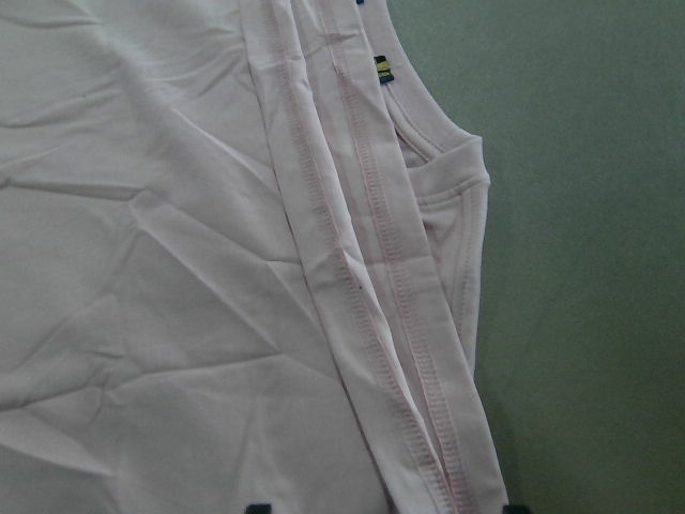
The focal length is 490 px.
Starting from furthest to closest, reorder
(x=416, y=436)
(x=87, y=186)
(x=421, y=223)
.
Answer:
(x=87, y=186)
(x=421, y=223)
(x=416, y=436)

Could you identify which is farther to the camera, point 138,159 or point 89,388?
point 138,159

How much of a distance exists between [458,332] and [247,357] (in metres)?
0.088

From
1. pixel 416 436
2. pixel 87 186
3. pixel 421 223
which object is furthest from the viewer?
pixel 87 186

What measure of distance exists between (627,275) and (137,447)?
0.212 metres

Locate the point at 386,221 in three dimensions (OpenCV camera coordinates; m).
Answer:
(0.019, -0.015, 0.219)

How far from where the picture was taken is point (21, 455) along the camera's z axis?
0.201m

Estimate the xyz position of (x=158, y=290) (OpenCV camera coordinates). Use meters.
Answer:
(-0.082, 0.016, 0.221)

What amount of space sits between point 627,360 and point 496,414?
0.056 metres

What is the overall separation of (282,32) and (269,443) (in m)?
0.203

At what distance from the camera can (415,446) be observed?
7.44 inches

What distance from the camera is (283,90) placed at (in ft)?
0.811

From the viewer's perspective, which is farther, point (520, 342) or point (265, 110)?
point (265, 110)

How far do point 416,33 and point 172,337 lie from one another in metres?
0.192

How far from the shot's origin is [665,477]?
178 mm

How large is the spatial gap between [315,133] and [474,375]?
0.427 ft

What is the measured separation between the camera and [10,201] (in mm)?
245

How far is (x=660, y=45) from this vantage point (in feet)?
0.787

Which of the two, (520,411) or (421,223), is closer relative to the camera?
(520,411)

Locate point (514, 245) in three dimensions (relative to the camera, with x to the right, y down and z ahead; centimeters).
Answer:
(7.3, -0.4, 21.3)

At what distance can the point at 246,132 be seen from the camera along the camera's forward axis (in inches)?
9.66

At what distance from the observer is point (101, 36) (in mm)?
276

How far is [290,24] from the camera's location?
26.2 cm
